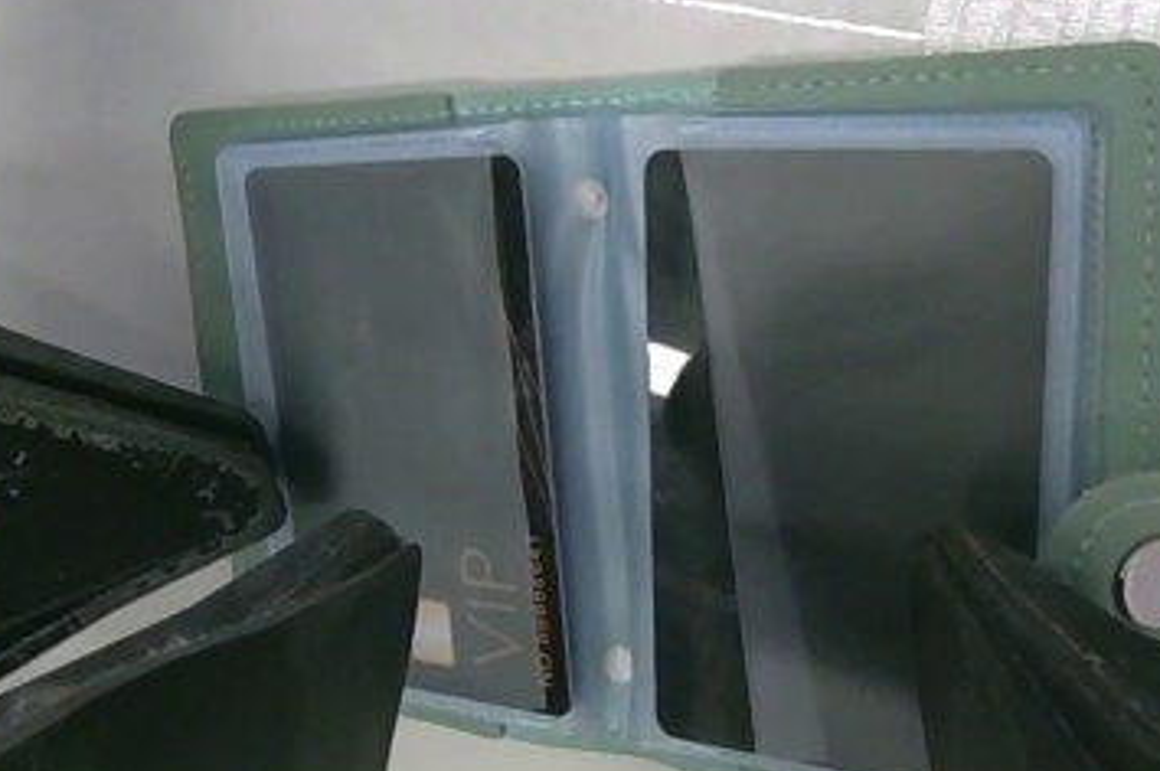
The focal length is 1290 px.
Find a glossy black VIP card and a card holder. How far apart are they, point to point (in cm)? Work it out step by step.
Glossy black VIP card: at (393, 259), depth ≈ 19.9 cm
Card holder: at (661, 347), depth ≈ 18.2 cm
Gap in the image plane ≈ 4.4 cm
Depth gap = 19.9 - 18.2 = 1.7 cm
Distance = √(gap in the image plane² + depth gap²) = √(4.4² + 1.7²) = 4.7 cm
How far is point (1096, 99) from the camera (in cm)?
15.5
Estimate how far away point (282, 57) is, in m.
0.21
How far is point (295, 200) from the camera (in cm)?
20.7
